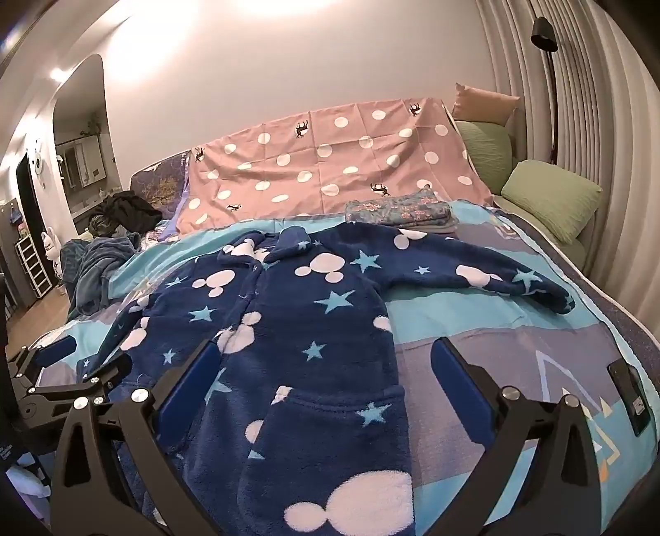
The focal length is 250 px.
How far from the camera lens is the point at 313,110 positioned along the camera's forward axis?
1.193 m

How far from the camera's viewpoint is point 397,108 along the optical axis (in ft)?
3.630

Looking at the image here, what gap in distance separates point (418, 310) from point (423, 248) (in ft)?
0.495

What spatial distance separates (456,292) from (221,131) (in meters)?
1.480

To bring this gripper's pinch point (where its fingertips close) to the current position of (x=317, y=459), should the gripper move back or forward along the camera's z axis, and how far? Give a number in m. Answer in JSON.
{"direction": "forward", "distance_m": 0.030}

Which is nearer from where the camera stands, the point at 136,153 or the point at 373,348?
the point at 373,348

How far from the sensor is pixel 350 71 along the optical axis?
3.565 ft

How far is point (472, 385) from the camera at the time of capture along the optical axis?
7.1 cm

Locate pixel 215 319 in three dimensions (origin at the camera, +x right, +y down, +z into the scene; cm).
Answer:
(-16.6, 7.6, 34.9)

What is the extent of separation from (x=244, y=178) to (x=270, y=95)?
0.537 meters

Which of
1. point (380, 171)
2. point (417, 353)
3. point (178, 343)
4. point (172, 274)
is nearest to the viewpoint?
point (417, 353)

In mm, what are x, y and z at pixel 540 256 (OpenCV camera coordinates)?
(540, -32, 473)

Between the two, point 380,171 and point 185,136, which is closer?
point 380,171

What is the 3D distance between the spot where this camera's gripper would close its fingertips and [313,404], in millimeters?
121

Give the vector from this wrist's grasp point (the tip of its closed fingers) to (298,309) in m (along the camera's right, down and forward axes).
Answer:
(-0.039, 0.020, 0.220)

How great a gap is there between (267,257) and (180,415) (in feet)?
1.377

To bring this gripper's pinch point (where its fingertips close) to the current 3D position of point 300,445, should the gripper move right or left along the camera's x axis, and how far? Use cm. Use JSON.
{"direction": "left", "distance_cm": 2.3}

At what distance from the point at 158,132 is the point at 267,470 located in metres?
1.884

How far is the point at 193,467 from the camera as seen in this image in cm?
14.9

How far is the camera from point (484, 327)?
276mm

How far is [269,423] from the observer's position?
19.5 centimetres

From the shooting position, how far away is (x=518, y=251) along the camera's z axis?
0.489 meters

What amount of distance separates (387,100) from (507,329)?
131.1 cm

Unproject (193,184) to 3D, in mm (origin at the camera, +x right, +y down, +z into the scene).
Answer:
(-726, -459, 1200)

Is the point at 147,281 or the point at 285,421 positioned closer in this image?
the point at 285,421

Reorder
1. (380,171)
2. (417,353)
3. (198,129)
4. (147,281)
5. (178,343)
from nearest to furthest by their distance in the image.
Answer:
(417,353)
(178,343)
(147,281)
(380,171)
(198,129)

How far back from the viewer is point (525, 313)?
0.950 ft
